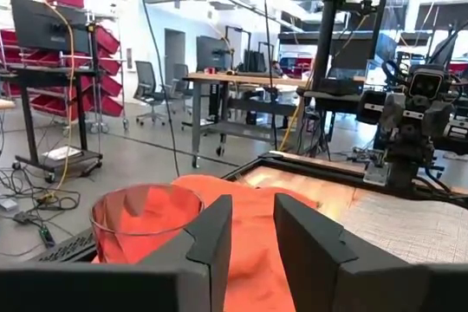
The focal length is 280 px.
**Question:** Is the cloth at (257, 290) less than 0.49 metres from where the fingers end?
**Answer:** yes

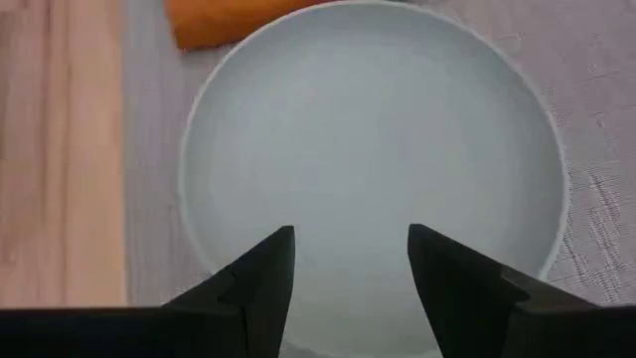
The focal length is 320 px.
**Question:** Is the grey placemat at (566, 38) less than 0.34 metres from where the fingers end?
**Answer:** yes

